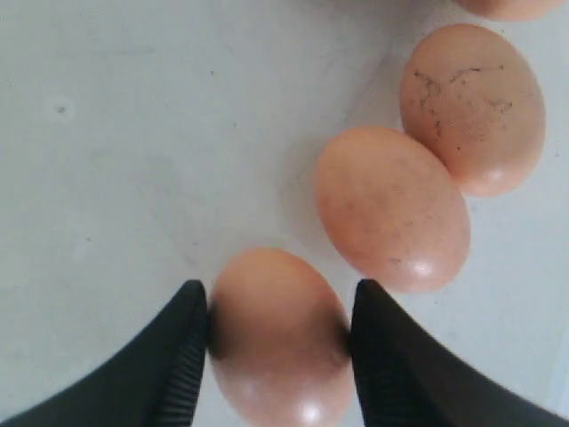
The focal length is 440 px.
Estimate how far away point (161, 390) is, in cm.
6.7
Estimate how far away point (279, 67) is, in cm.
15.7
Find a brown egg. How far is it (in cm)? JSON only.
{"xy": [275, 338], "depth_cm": 9.3}
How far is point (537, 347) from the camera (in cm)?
20.4
